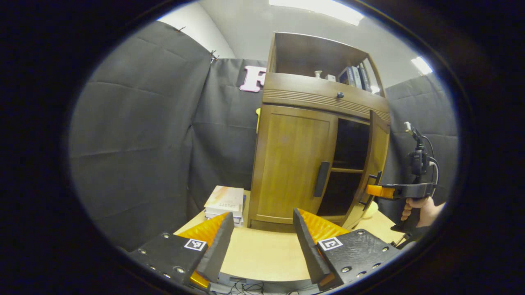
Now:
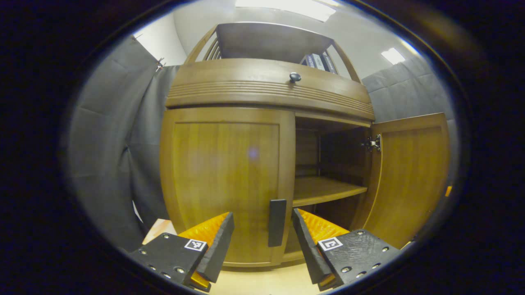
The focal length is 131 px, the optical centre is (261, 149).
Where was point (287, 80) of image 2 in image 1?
[335, 96]
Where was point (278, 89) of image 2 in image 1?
[330, 101]
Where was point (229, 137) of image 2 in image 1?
[303, 126]
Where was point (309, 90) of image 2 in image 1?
[348, 103]
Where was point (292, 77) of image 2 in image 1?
[338, 94]
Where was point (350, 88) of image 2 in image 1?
[376, 102]
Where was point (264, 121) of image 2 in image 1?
[322, 120]
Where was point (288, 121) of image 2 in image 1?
[334, 121]
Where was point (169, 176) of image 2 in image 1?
[263, 145]
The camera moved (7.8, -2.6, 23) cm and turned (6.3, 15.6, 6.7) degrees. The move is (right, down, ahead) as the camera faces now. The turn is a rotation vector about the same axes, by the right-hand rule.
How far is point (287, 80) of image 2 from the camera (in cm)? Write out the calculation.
Match in image 1: (335, 96)
Lens distortion: too large to triangulate
Estimated depth ≈ 27.0 cm
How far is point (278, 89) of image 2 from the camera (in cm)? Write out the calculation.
Match in image 1: (330, 101)
Lens distortion: too large to triangulate
Estimated depth ≈ 26.6 cm
